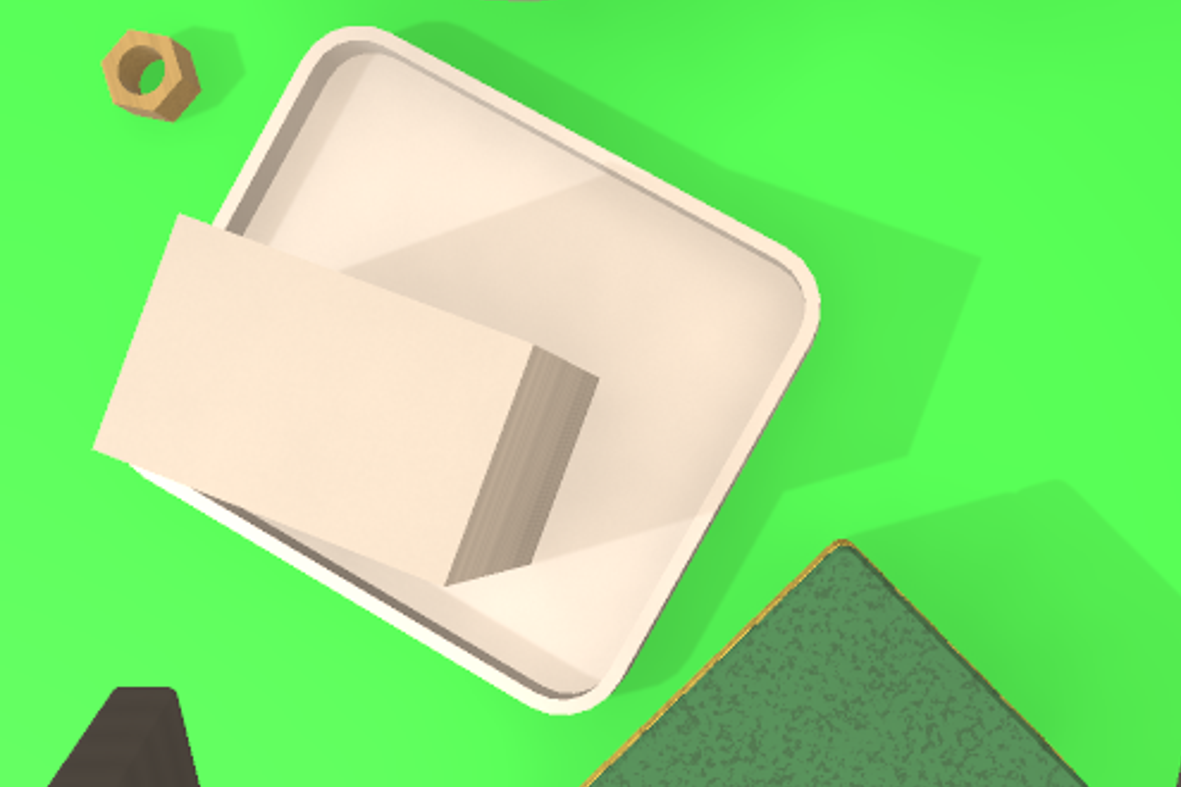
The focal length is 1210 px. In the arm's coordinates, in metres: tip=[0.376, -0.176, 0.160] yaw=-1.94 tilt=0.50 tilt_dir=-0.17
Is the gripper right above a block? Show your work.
Block: pixel (344, 409)
Going straight down, the gripper lands at: (771, 590)
Gap right in the image: about -0.066 m
Gap up in the image: about 0.035 m
Image right, in the arm's axes = (cos(yaw), sin(yaw)) = (cos(-1.94), sin(-1.94)) = (-0.361, -0.933)
Image up, in the arm's axes = (-sin(yaw), cos(yaw)) = (0.933, -0.361)
Move = gap right * image right + gap up * image up = -0.066 * (-0.361, -0.933) + 0.035 * (0.933, -0.361) = (0.056, 0.049) m
New position = tip + move = (0.376, -0.176) + (0.056, 0.049) = (0.432, -0.127) m
Length of the move = sqrt(0.056^2 + 0.049^2) = 0.074 m
Lined up (within 0.02 m)? 0.074 >= 0.02, so no
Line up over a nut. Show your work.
Nut: pixel (130, 72)
Going straight down, the gripper lands at: (771, 590)
Gap right in the image: about -0.136 m
Gap up in the image: about 0.111 m
Image right, in the arm's axes = (cos(yaw), sin(yaw)) = (cos(-1.94), sin(-1.94)) = (-0.361, -0.933)
Image up, in the arm's axes = (-sin(yaw), cos(yaw)) = (0.933, -0.361)
Move = gap right * image right + gap up * image up = -0.136 * (-0.361, -0.933) + 0.111 * (0.933, -0.361) = (0.153, 0.087) m
New position = tip + move = (0.376, -0.176) + (0.153, 0.087) = (0.529, -0.089) m
Length of the move = sqrt(0.153^2 + 0.087^2) = 0.176 m
Lined up before moving (within 0.02 m)? 0.176 >= 0.02, so no
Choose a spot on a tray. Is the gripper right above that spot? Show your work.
Tray: pixel (559, 277)
Going straight down, the gripper lands at: (771, 590)
Gap right in the image: about -0.043 m
Gap up in the image: about 0.065 m
Image right, in the arm's axes = (cos(yaw), sin(yaw)) = (cos(-1.94), sin(-1.94)) = (-0.361, -0.933)
Image up, in the arm's axes = (-sin(yaw), cos(yaw)) = (0.933, -0.361)
Move = gap right * image right + gap up * image up = -0.043 * (-0.361, -0.933) + 0.065 * (0.933, -0.361) = (0.076, 0.017) m
New position = tip + move = (0.376, -0.176) + (0.076, 0.017) = (0.452, -0.159) m
Length of the move = sqrt(0.076^2 + 0.017^2) = 0.078 m
Lined up (within 0.02 m)? 0.078 >= 0.02, so no
